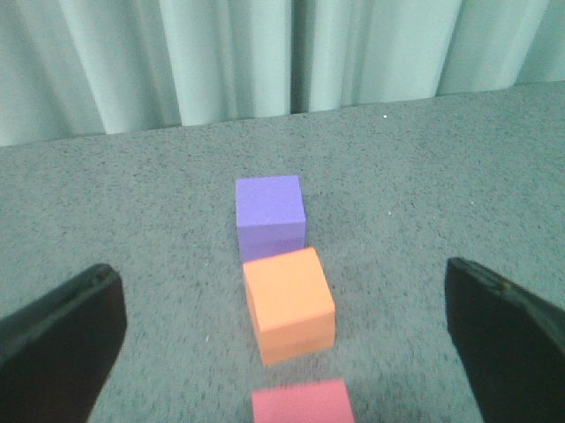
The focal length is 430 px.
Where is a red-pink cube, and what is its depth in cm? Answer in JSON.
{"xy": [319, 401], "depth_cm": 26.7}
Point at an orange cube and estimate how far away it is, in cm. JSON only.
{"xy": [291, 306], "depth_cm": 31.1}
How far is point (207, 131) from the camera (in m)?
0.556
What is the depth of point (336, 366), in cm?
34.2
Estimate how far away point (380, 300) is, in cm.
38.5
